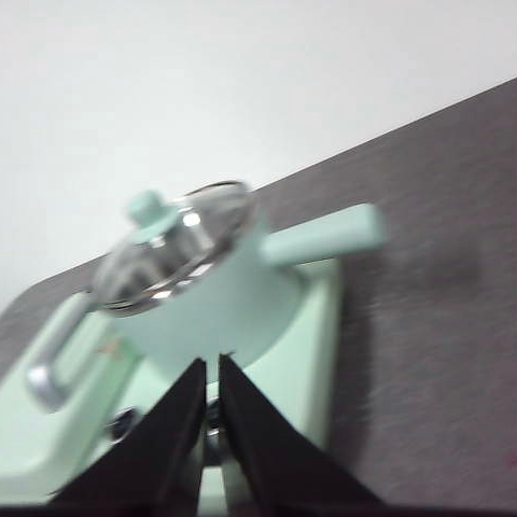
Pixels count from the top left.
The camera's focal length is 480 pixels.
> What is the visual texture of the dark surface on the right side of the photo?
Dark and finely mottled
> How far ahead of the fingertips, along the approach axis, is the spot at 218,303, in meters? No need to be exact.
About 0.20 m
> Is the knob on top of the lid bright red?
No, it is mint green.
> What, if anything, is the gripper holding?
The gripper does not appear to be holding anything.
